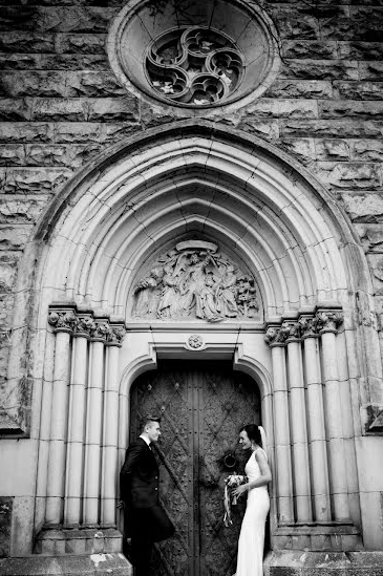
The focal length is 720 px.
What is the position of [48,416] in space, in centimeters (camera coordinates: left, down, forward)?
(143, 128, 723)

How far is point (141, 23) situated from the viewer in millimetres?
9027

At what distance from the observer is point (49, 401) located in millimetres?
7278

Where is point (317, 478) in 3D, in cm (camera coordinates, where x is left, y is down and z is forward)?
(-127, 192, 722)

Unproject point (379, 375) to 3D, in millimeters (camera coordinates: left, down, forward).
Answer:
(-1911, 886, 7306)

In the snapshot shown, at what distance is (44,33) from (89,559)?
5941mm

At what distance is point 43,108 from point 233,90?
2359 mm

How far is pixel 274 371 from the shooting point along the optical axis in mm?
7940

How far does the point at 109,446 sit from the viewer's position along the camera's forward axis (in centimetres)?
754

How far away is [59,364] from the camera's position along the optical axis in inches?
291

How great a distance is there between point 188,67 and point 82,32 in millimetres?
1397

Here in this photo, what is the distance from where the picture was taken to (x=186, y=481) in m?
8.07

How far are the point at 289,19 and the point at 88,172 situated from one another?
322cm

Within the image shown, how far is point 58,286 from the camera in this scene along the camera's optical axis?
25.2 feet

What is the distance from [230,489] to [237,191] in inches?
133

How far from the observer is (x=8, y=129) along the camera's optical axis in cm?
822

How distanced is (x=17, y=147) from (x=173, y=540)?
4706mm

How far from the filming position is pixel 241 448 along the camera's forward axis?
8241mm
